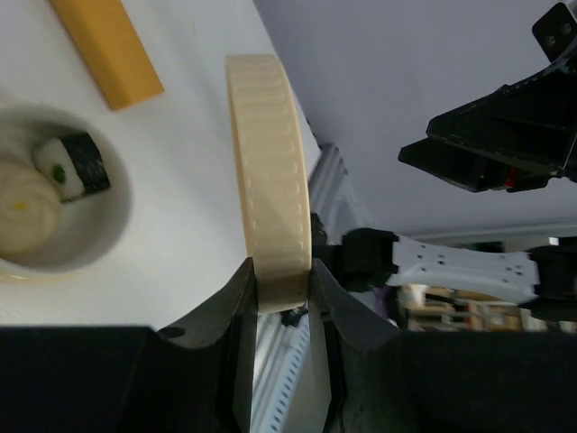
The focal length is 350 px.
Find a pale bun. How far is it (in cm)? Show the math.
Location: (20, 213)
Edges: (31, 167), (31, 251)
Apparent size = 251 − 167 = 84 px
Actual size ≈ 5.3 cm
Distance from the camera = focal length × actual size / apparent size = 350 × 5.3 / 84 = 22.1 cm
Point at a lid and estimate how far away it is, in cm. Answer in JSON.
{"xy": [269, 180], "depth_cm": 11.3}
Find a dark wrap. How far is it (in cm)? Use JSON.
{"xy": [77, 168], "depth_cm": 22.9}
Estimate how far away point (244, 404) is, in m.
0.085
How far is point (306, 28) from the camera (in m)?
0.616
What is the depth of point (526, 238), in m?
0.805
